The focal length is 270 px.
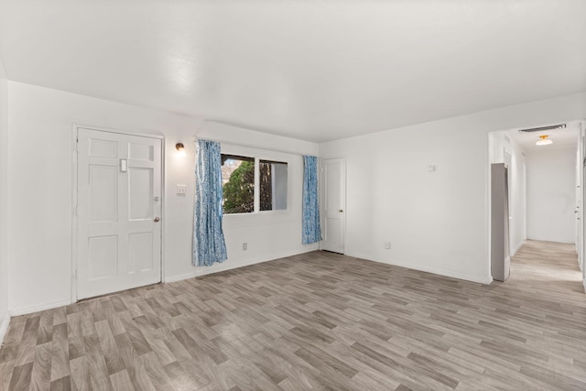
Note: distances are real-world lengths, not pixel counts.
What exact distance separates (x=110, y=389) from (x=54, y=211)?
241cm

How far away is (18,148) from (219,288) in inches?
115

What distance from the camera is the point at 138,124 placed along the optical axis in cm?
388

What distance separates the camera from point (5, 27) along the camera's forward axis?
203 cm

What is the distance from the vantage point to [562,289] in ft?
12.3

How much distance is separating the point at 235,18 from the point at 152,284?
12.3 feet

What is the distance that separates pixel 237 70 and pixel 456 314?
357cm

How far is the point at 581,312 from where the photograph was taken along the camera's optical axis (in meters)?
3.04

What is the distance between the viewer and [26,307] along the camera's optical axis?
3062mm

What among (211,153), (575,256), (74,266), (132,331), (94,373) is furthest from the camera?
(575,256)

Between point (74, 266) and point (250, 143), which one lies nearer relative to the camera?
point (74, 266)

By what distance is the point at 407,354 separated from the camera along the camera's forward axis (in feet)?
7.45

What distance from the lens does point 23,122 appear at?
308 centimetres

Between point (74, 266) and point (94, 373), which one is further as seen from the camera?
point (74, 266)

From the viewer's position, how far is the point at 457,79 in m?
2.94

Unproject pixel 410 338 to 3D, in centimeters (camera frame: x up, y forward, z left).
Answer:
(-135, 253, -111)

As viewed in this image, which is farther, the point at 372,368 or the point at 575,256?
the point at 575,256

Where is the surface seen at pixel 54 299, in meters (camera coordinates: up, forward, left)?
(-1.26, 3.23, 2.88)

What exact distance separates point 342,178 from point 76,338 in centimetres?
508

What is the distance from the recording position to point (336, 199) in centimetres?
627

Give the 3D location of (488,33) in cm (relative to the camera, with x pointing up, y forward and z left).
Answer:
(128, 211, -154)

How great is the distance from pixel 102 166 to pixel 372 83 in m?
3.62

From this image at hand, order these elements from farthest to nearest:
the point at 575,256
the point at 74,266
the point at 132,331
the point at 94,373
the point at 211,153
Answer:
the point at 575,256
the point at 211,153
the point at 74,266
the point at 132,331
the point at 94,373
